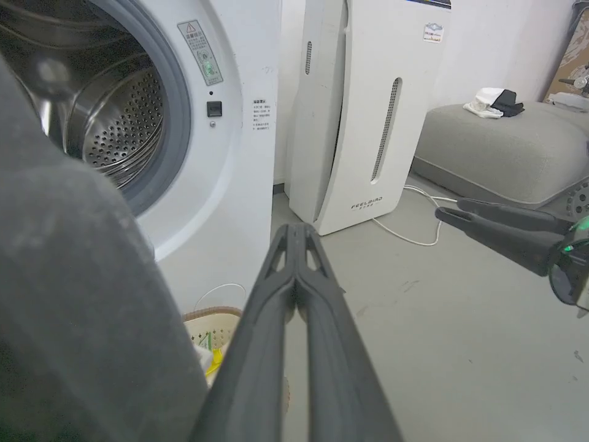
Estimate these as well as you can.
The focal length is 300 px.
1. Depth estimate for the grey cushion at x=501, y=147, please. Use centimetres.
Estimated at 100.6 cm.
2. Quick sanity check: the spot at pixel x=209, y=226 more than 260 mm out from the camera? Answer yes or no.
yes
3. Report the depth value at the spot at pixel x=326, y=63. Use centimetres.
It's roughly 73.4 cm from the lens.
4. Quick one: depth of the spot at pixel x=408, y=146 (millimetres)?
Looks like 949 mm.
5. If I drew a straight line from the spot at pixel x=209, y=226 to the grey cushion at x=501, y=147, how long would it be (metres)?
They're about 1.031 m apart.
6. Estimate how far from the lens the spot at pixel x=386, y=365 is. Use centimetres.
That's 64.0 cm.
